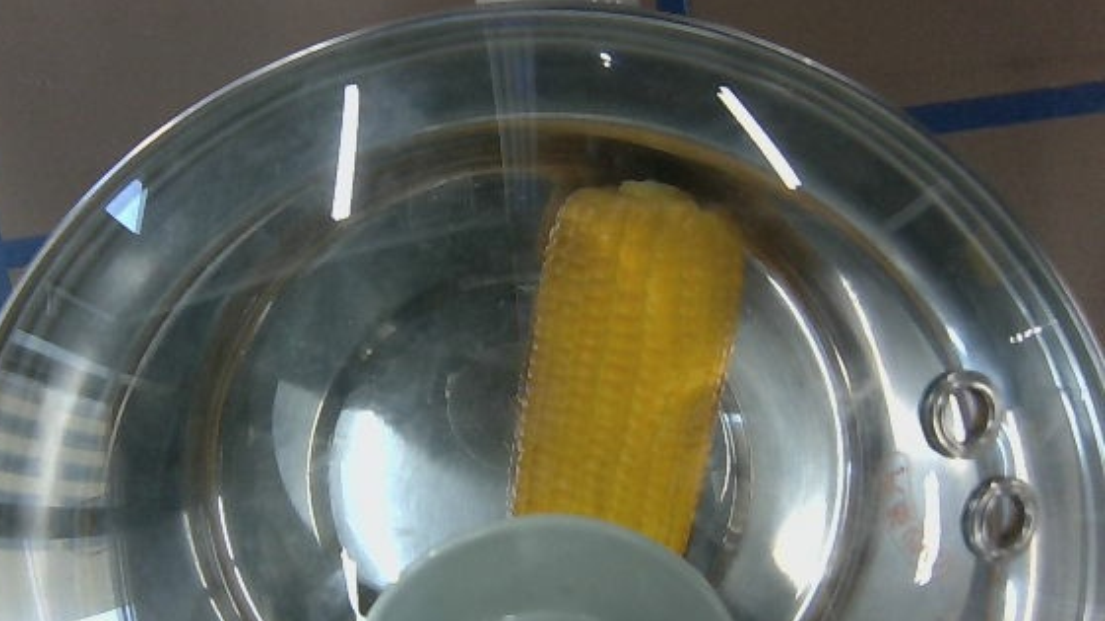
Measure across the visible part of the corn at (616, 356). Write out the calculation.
Actual size ≈ 4.8 cm
Opposite edges: (532, 338), (721, 379)
Apparent size = √((721 − 532)² + (379 − 338)²) = 193 px
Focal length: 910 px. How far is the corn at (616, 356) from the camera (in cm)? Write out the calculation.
Depth = focal length × actual size / apparent size = 910 × 4.8 / 193 = 22.6 cm
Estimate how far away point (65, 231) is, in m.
0.172
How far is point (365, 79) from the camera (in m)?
0.180
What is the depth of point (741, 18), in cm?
29.3
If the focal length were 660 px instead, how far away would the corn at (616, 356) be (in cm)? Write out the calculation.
Depth = focal length × actual size / apparent size = 660 × 4.8 / 193 = 16.4 cm
